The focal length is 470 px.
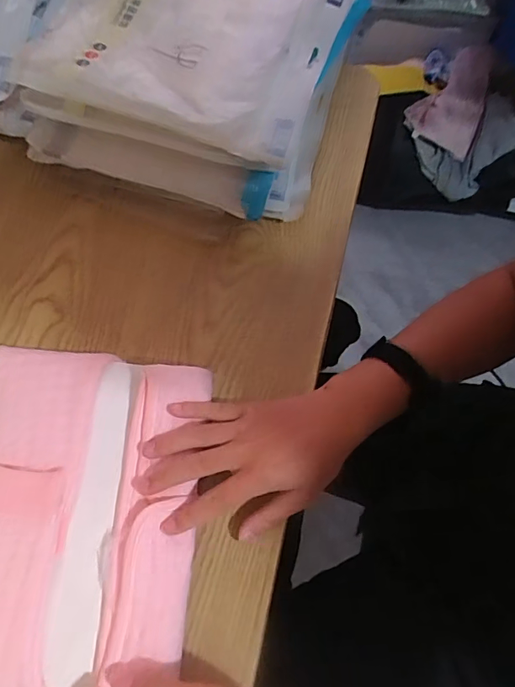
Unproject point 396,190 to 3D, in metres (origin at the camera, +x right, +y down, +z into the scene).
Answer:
(0.366, -0.402, 1.230)

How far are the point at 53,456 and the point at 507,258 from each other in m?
1.403

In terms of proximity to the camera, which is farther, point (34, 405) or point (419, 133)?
point (419, 133)

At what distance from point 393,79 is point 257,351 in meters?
1.221

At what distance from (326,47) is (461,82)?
94.2cm

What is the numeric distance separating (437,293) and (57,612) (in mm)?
1285

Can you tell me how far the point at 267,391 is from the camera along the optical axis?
428 millimetres

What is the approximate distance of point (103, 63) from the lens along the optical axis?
458 mm

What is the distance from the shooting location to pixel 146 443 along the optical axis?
39.8cm

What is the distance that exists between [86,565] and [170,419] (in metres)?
0.128

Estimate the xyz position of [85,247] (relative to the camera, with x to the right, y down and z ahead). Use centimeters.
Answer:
(-17.8, -10.0, 48.4)

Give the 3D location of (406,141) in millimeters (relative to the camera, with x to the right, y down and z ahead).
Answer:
(392, -530, 1229)

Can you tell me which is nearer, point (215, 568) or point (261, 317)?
point (215, 568)

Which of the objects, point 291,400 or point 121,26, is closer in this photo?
point 291,400

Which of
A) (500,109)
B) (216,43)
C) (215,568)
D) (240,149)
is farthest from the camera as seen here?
(500,109)

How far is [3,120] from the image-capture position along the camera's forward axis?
0.501 meters

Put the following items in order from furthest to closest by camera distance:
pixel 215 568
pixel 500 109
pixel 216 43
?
1. pixel 500 109
2. pixel 216 43
3. pixel 215 568

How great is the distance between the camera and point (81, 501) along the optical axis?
377 millimetres

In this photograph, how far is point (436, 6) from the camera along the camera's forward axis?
0.839 m

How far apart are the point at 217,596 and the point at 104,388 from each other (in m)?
0.194

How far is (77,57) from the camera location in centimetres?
45.5

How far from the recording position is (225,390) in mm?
435

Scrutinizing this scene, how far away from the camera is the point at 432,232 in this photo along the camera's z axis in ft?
4.428
